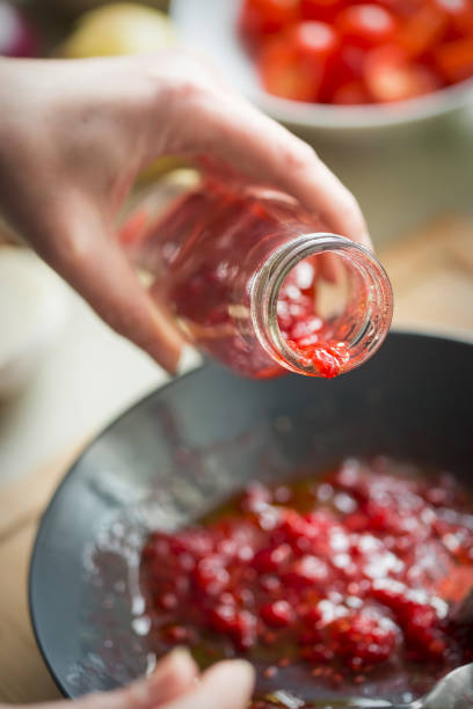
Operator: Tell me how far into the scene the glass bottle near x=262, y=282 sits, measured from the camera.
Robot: 41.6 centimetres
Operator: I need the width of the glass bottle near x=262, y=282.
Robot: 5.6 centimetres
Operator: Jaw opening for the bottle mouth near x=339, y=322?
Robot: 4.2 centimetres
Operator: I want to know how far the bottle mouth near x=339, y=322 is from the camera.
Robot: 44.1 centimetres
